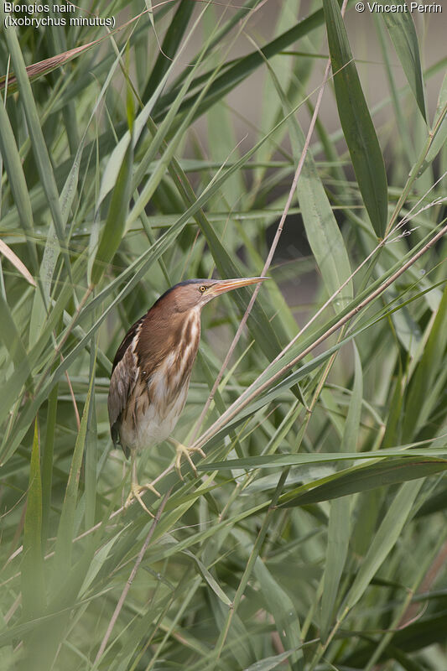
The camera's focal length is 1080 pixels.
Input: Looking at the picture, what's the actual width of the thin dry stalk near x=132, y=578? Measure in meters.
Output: 0.004 meters.
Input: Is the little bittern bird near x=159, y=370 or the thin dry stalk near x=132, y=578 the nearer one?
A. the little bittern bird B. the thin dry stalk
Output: B.
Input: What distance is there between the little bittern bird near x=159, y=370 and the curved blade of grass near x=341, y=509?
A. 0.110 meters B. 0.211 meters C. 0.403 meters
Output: B.
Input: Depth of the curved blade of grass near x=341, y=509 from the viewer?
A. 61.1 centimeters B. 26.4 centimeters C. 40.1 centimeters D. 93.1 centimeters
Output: D.
